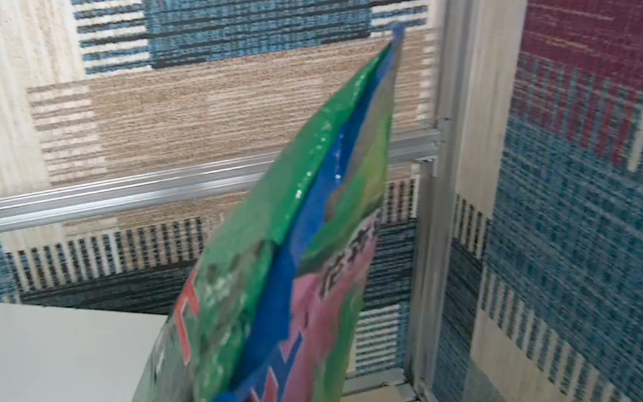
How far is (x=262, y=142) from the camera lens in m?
0.564

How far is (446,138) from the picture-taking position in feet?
2.029

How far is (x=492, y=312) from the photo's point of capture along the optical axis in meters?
0.652

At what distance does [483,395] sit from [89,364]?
0.546m

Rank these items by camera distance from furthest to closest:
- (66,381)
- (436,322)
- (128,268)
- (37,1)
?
(436,322), (128,268), (37,1), (66,381)

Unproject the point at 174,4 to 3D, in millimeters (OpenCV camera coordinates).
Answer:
(-153, -191, 441)

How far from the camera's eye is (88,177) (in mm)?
497

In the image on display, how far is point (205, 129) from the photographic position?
52.5cm

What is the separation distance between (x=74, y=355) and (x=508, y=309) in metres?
0.493

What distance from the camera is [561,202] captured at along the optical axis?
508mm

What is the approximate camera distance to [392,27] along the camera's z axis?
55.5 cm

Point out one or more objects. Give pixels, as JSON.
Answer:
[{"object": "bag", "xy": [321, 240]}]

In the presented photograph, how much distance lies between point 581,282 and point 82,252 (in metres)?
0.545

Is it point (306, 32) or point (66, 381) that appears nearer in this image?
point (66, 381)

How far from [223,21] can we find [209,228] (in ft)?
0.839

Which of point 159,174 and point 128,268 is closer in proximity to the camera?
point 159,174

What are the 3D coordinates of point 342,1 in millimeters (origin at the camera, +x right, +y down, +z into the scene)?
(20, -210, 514)

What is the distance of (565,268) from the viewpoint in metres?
0.525
